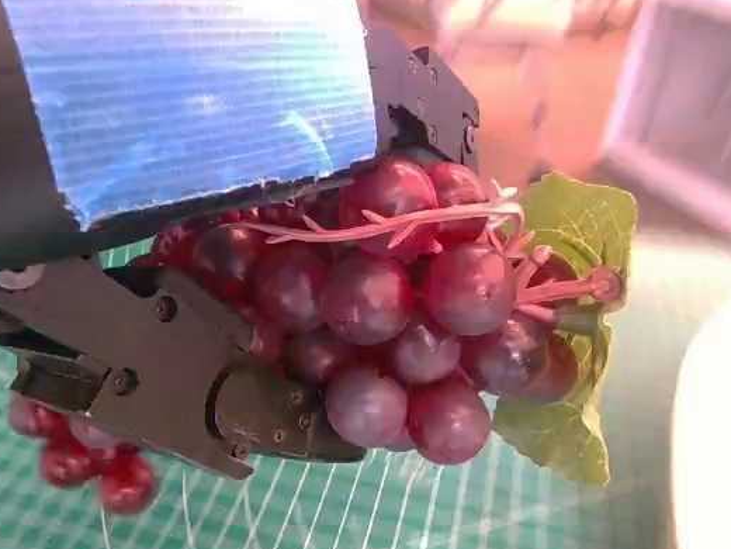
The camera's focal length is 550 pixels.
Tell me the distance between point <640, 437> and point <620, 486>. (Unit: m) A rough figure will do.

0.03 m

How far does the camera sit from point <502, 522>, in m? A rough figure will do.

0.19 m

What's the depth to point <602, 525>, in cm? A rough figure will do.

19 cm

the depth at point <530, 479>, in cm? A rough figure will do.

20 cm

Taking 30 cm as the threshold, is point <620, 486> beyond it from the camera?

No

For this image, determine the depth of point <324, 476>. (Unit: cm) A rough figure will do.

20 cm

